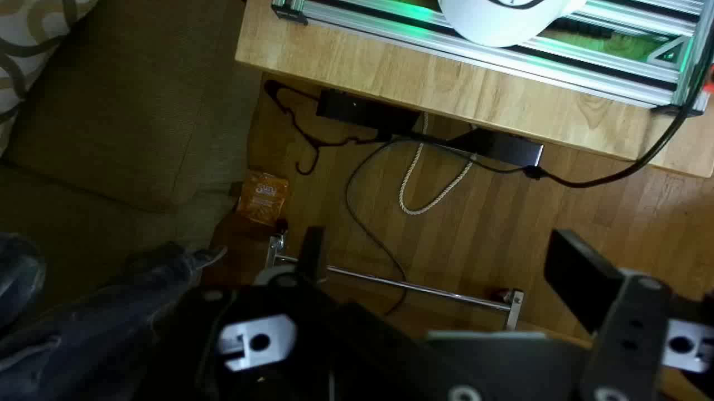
From this vantage point, how far off is point column 491, row 250?
121.3 centimeters
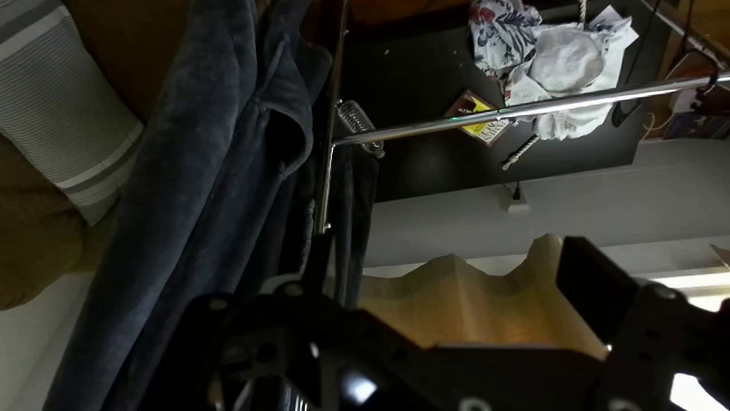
From this vantage point, how far off is point column 527, row 73?
109.4 centimeters
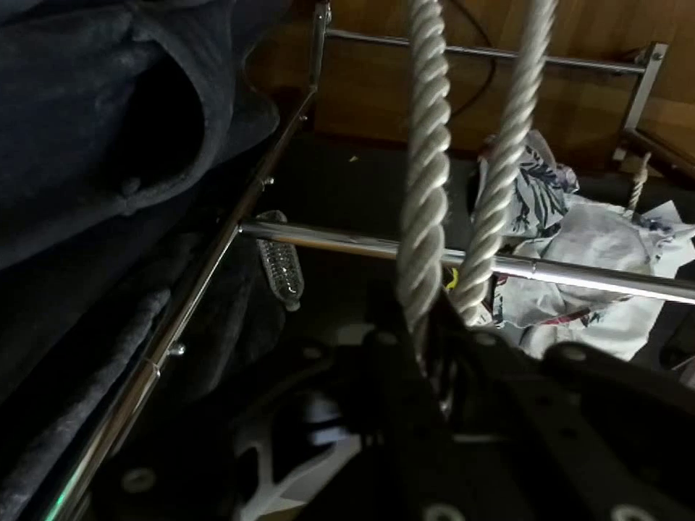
From this vantage point, how far off is point column 338, row 310?
110.3 centimeters
